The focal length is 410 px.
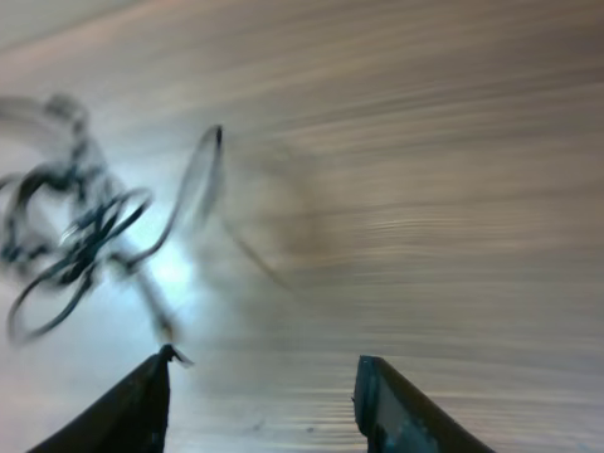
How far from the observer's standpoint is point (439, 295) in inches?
14.88

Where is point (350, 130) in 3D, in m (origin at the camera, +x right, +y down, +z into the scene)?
(0.049, -0.100, 0.429)

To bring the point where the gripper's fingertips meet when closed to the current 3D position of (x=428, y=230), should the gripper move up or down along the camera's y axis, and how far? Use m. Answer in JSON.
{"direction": "up", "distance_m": 0.030}

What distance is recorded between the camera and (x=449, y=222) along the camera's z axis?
1.267 ft

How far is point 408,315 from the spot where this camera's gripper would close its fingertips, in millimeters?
310

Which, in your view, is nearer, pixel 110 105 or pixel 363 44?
pixel 363 44

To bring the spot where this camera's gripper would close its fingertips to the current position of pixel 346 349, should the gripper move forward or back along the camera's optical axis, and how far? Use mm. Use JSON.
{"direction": "forward", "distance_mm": 298}

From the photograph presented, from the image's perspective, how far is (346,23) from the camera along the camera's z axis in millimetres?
450

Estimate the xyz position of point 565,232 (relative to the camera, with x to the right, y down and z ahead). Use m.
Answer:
(0.220, 0.005, 0.359)

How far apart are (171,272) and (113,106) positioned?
0.815 ft

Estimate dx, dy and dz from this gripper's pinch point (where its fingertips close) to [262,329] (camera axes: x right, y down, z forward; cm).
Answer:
(-3.3, 7.1, 32.5)

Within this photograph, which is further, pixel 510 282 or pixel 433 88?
pixel 433 88

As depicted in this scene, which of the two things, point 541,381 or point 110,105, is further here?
point 110,105

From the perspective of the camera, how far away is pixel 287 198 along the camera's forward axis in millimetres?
436

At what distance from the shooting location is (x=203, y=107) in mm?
486

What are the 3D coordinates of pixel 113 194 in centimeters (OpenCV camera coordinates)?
(-24.1, -4.1, 50.4)

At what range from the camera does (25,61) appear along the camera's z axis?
59.9 centimetres

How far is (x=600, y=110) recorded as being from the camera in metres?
0.367

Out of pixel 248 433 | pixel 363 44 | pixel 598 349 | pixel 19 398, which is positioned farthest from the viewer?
pixel 19 398

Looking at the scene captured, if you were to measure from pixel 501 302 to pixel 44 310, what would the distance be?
528 mm

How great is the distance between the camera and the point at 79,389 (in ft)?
1.541

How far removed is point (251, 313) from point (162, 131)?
253 mm

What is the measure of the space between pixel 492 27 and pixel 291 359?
1.238 ft

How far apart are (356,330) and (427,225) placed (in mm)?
118

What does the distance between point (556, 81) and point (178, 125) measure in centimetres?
39.7

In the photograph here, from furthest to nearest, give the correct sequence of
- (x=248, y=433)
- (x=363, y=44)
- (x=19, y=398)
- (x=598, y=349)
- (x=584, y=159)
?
(x=19, y=398) → (x=363, y=44) → (x=248, y=433) → (x=584, y=159) → (x=598, y=349)

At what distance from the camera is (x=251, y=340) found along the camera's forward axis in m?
0.420
